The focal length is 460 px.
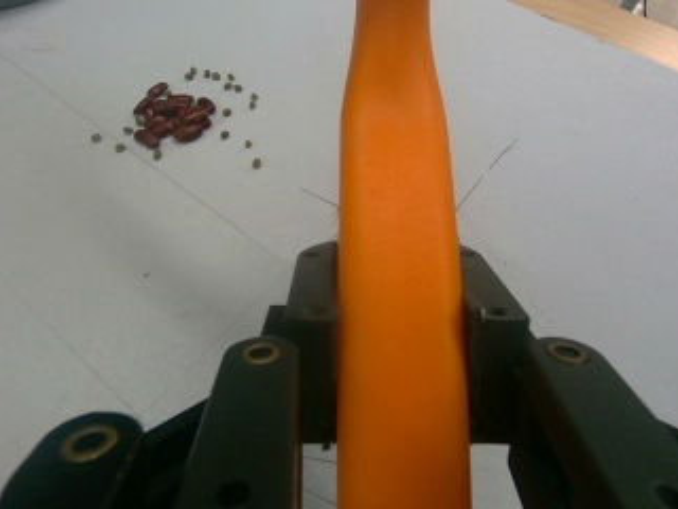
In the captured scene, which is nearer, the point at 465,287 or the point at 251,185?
the point at 465,287

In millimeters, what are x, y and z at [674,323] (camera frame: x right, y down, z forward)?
(164, 34, 221)

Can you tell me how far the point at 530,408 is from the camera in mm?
70

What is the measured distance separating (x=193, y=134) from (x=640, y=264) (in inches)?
10.05

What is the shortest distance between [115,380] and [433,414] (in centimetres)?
16.3

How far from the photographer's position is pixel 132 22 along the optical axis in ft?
1.080

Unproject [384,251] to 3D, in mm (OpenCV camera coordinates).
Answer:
(9, -1, 88)

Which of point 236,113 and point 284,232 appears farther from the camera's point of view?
point 236,113

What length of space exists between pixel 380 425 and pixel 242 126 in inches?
9.30

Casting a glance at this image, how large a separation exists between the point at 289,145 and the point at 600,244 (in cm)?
18.1

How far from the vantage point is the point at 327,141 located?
27.3 centimetres

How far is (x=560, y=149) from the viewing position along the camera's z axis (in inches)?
11.01

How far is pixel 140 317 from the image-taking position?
0.209 m

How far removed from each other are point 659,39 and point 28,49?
1.588 ft

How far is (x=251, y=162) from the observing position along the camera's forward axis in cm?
26.2

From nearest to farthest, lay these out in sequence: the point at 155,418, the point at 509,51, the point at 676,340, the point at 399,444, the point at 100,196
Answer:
1. the point at 399,444
2. the point at 155,418
3. the point at 676,340
4. the point at 100,196
5. the point at 509,51

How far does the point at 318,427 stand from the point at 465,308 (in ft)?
0.110

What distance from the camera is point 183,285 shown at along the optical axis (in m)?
0.219

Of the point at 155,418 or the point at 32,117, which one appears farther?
the point at 32,117

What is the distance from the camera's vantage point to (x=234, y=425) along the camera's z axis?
2.24 inches

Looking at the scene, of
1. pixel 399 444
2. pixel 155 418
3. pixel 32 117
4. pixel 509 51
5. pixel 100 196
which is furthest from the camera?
pixel 509 51

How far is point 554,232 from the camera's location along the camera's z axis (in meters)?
0.247

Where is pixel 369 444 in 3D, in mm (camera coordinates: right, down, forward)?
(5, 31, 75)
